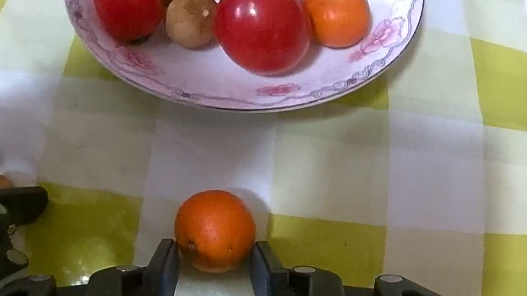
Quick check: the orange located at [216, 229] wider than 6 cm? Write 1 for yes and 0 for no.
0
